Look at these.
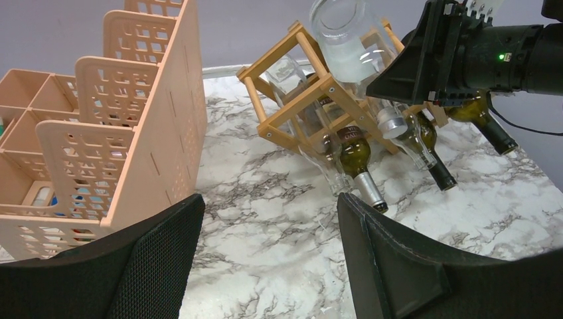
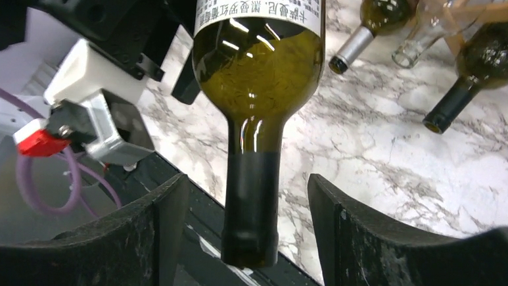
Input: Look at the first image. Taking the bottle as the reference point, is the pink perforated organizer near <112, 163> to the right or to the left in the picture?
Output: left
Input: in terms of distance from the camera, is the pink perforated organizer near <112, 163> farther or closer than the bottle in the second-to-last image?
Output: closer
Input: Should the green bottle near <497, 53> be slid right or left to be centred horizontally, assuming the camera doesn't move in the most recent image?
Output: left
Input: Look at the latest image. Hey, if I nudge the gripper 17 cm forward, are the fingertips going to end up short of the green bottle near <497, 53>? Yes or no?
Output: yes
